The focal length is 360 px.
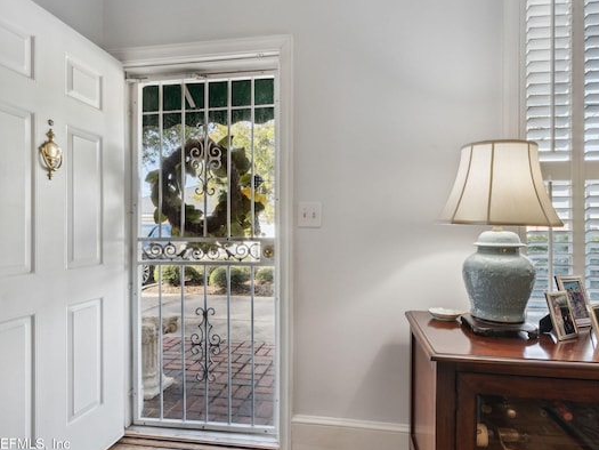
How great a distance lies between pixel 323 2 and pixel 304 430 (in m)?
1.95

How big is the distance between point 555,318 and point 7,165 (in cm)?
187

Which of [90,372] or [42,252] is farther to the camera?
[90,372]

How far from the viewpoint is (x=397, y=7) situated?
62.1 inches

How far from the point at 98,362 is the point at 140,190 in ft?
2.80

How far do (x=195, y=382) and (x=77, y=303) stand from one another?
0.71 meters

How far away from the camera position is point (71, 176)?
1512mm

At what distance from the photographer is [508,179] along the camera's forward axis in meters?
1.13

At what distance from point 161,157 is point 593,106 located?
6.54 ft

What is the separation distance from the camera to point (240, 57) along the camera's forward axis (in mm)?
1728

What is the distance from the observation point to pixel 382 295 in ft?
5.23

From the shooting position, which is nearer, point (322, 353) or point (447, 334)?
point (447, 334)

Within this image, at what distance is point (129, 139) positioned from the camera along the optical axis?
6.22 feet

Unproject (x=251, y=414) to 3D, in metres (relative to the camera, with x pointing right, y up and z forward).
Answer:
(-0.24, -0.96, 1.83)

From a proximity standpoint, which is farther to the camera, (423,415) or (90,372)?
(90,372)

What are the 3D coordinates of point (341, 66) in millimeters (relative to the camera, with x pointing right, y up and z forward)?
(193, 717, 1614)

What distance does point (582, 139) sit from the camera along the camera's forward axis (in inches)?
57.5

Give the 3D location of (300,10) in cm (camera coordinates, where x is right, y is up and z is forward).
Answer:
(1, 99, 165)

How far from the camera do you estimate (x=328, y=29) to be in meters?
1.62

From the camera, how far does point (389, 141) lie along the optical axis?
1.58 metres

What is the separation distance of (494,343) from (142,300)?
166 cm
